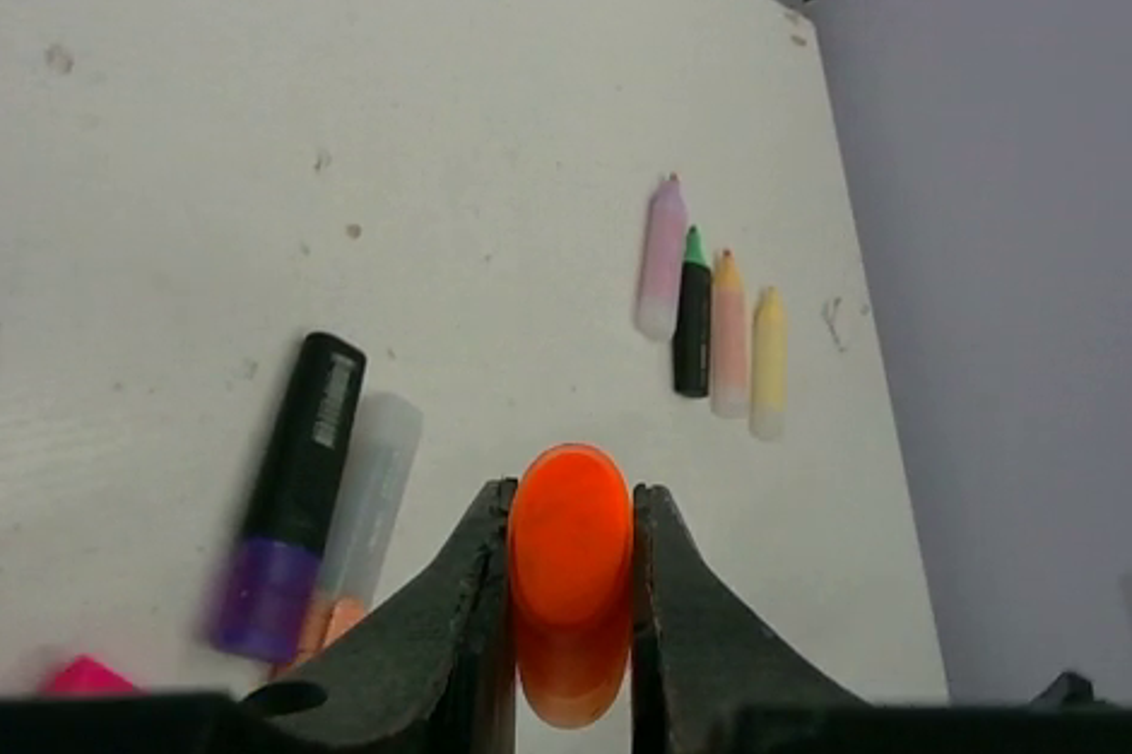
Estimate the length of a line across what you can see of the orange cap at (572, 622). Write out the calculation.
True span ≈ 3.7 cm
Endpoints: (572, 444), (572, 728)
Span in the image = 728 - 444 = 284 px
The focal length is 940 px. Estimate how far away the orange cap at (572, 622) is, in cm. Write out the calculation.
Distance = focal length * true span / span in the image = 940 * 3.7 / 284 = 12.2 cm
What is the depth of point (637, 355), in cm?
48.9
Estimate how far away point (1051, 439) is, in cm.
76.4
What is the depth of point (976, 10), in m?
0.781
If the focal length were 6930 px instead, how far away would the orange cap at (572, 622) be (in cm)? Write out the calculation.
Distance = focal length * true span / span in the image = 6930 * 3.7 / 284 = 90.3 cm
